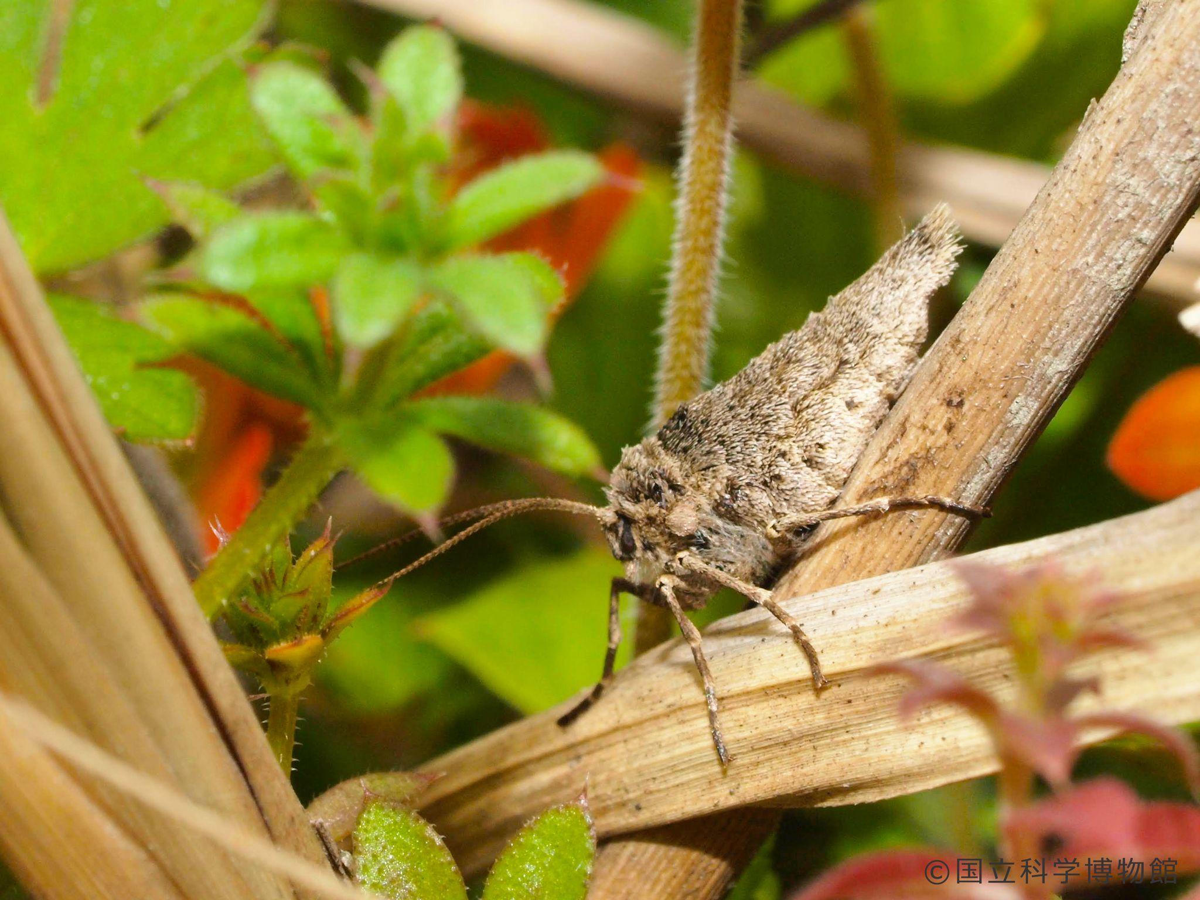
What's the distance from my viewpoint to the moth? A rough figure will do. Answer: 6 centimeters
